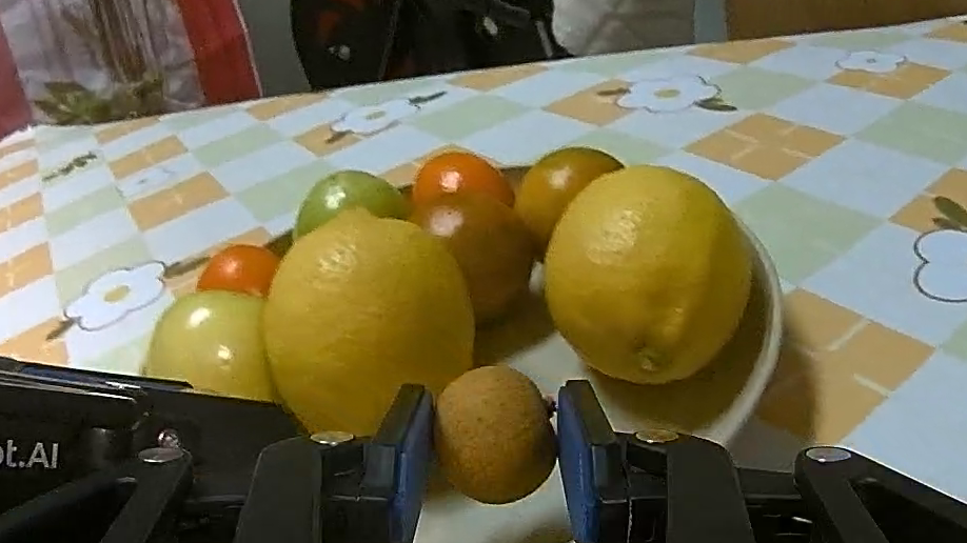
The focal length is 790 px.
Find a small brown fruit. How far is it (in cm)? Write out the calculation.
Position in the image: (492, 416)
Edges: (474, 370), (510, 501)
Span in pixels = √((510 - 474)² + (501 - 370)²) = 136 px
Real span ≈ 2.3 cm
Depth = focal length · real span / span in pixels = 790 · 2.3 / 136 = 13.4 cm
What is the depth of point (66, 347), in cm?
30.1
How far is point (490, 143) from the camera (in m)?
0.40
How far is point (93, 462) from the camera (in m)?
0.09
